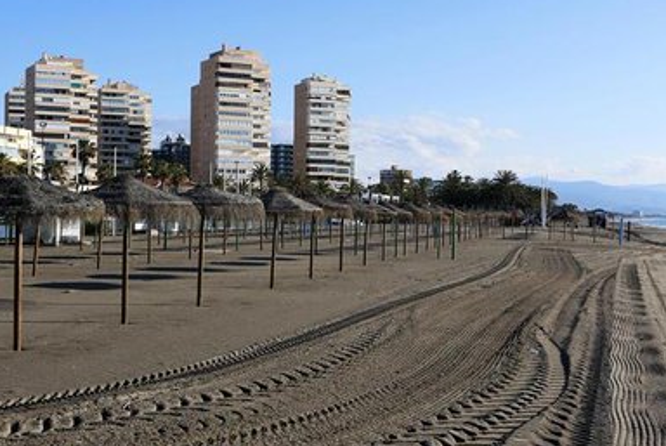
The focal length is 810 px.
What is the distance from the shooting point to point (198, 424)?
284 inches

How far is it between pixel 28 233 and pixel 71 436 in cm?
2863

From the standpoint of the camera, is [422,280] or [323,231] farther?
[323,231]

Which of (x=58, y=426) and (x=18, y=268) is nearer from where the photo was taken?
(x=58, y=426)

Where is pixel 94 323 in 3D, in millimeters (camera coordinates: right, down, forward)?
(-3795, 1603, 12709)

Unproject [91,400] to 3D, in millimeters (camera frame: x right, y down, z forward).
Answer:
(-2385, 1745, 7865)

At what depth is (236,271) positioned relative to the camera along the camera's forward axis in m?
23.5

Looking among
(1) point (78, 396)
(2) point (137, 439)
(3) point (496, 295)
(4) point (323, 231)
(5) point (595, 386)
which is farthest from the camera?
(4) point (323, 231)

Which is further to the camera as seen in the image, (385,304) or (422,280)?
(422,280)

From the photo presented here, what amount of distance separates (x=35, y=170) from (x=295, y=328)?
58200mm

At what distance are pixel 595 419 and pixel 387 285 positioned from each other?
12962 mm

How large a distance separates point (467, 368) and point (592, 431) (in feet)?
9.39

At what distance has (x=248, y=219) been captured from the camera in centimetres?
2158

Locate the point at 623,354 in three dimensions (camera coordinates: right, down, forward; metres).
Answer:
(4.14, 1.89, 11.98)

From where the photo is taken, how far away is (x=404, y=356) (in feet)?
36.1

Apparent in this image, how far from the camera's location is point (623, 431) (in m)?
7.69

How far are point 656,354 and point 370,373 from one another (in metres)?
4.85

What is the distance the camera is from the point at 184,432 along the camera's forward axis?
22.7ft

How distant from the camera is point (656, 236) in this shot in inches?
3223

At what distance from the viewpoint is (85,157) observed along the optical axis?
68664 millimetres

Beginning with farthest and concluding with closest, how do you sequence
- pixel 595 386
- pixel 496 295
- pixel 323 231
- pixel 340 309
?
pixel 323 231 → pixel 496 295 → pixel 340 309 → pixel 595 386

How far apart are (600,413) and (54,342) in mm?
6973

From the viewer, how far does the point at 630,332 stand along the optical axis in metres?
14.5
